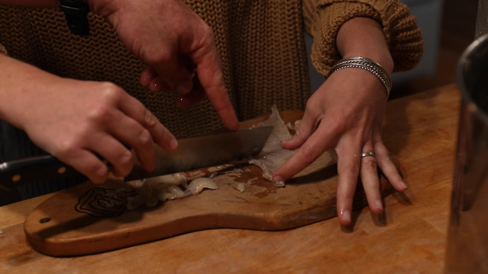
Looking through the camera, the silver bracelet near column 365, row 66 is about 774 mm away.
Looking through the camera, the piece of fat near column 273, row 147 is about 809 mm away.
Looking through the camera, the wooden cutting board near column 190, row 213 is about 702 mm away.
